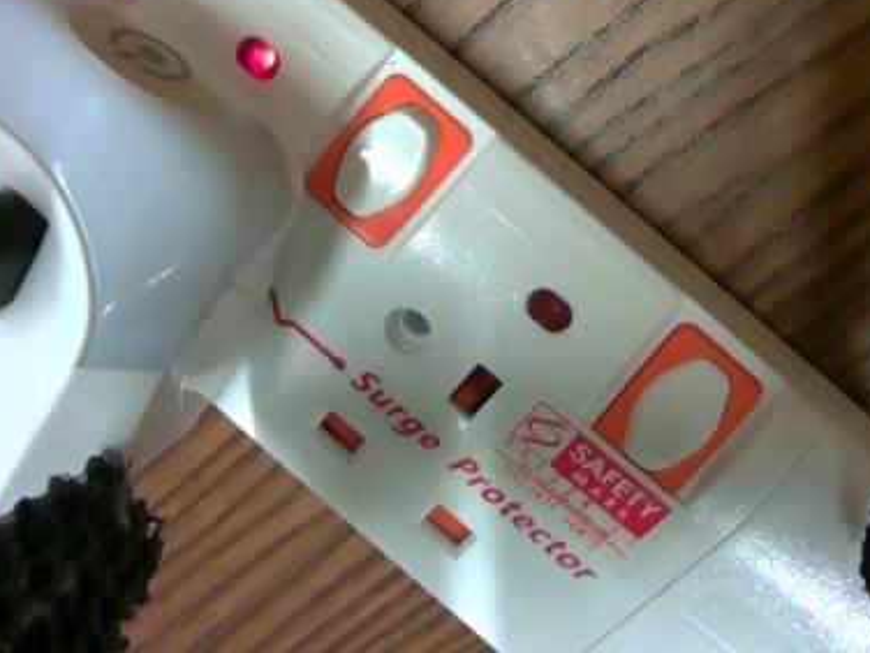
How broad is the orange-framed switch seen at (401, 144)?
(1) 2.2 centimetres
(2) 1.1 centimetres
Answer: (1) 2.2 centimetres
